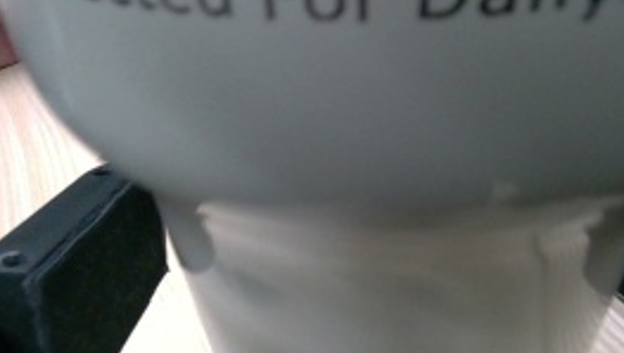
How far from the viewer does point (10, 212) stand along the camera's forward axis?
10.62 inches

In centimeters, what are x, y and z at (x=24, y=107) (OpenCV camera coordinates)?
(-19.4, -4.7, 35.5)

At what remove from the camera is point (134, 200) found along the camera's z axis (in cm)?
8.1

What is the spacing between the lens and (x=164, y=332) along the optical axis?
206 millimetres

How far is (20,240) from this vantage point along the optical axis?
6.7 cm

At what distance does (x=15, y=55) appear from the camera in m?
0.406

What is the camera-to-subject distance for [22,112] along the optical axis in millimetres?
349

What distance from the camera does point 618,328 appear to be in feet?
0.625

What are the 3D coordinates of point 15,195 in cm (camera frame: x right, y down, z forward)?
(-15.6, 1.0, 28.0)

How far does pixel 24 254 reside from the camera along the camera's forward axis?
6.4 centimetres
